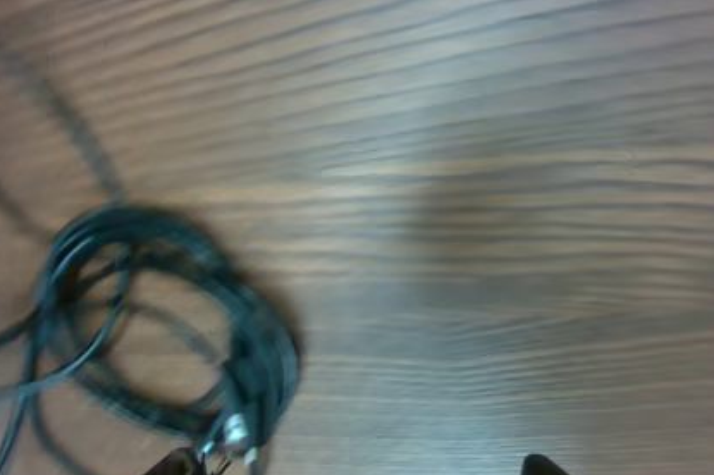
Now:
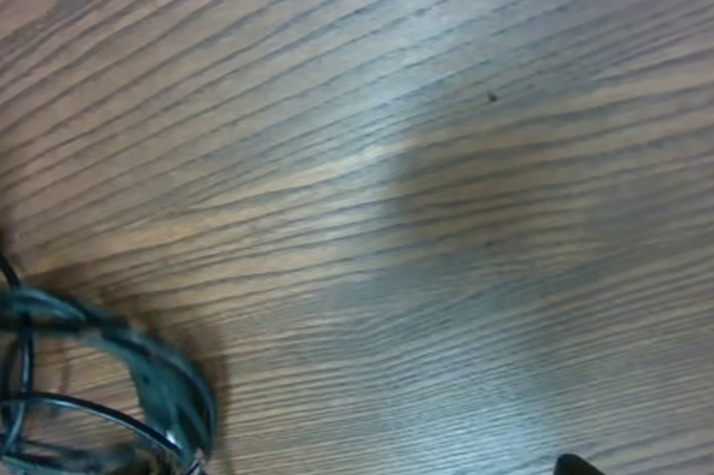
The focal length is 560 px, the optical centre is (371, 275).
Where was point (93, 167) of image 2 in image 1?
[217, 111]
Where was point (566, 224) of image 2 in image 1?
[685, 269]
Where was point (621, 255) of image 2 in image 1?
out of view
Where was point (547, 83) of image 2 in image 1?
[704, 127]
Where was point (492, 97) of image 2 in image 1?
[646, 129]
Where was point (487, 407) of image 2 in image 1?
[557, 435]
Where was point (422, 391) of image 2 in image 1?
[495, 406]
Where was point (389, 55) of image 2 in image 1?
[554, 66]
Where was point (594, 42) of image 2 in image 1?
out of view
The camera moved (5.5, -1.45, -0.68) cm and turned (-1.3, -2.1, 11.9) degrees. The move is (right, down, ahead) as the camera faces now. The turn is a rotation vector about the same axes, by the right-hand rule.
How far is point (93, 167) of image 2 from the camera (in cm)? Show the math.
In image 1: (217, 111)
Lens distortion: small
Without the rotation = (217, 111) rotated by (1.3, 2.1, -11.9) degrees = (206, 132)
Shift in x = 206 - 93 = 113 px
Pixels from centre = 206 - 371 = -165 px
Depth = (focal length * move right - pixels from centre * move ahead) / shift = (560 * 5.5 - (-165) * (-0.68)) / 113 = (3080 - 112.2) / 113 = 2967.8 / 113 = 26.3 cm
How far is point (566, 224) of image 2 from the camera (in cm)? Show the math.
In image 1: (685, 269)
Lens distortion: small
Without the rotation = (685, 269) rotated by (1.3, 2.1, -11.9) degrees = (703, 188)
Shift in x = 703 - 566 = 137 px
Pixels from centre = 703 - 371 = 332 px
Depth = (focal length * move right - pixels from centre * move ahead) / shift = (560 * 5.5 - 332 * (-0.68)) / 137 = (3080 - (-225.76)) / 137 = 3305.76 / 137 = 24.1 cm
